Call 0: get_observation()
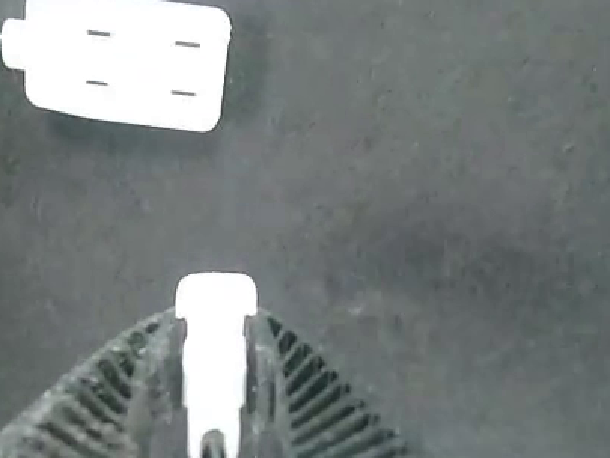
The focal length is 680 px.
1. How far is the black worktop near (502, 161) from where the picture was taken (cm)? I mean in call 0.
Close to 19.8 cm.
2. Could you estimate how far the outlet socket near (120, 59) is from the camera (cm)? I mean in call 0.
Looks like 17.2 cm.
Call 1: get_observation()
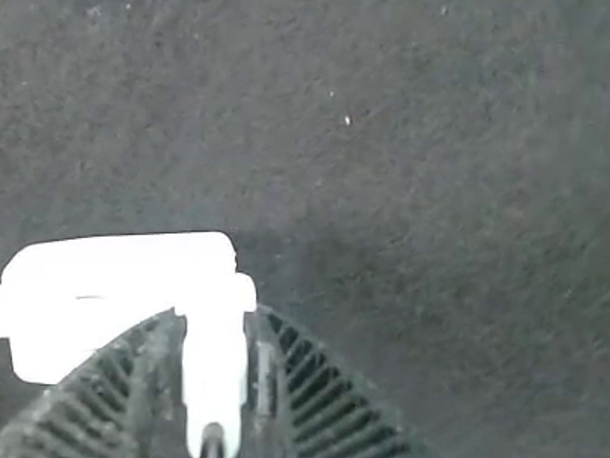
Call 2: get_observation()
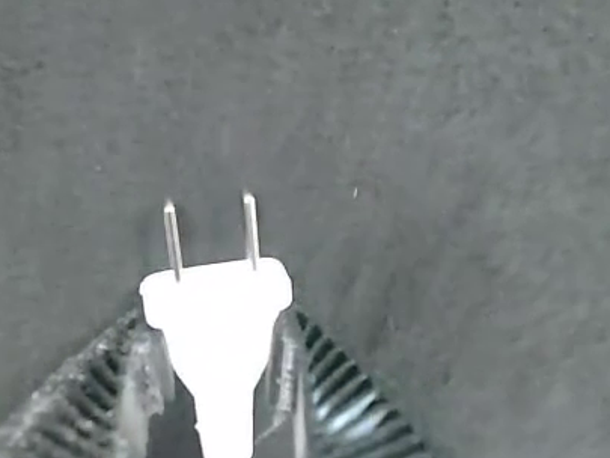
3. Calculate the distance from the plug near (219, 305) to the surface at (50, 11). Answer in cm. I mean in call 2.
Around 5.2 cm.
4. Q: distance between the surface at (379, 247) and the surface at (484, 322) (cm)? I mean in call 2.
I'd say 2.9 cm.
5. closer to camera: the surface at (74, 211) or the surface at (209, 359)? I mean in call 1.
the surface at (209, 359)
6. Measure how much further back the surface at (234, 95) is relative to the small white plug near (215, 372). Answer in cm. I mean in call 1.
Close to 2.3 cm.
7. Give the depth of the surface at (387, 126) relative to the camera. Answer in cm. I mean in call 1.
Estimated at 14.5 cm.
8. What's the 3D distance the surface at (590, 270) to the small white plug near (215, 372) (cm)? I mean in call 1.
approx 8.8 cm
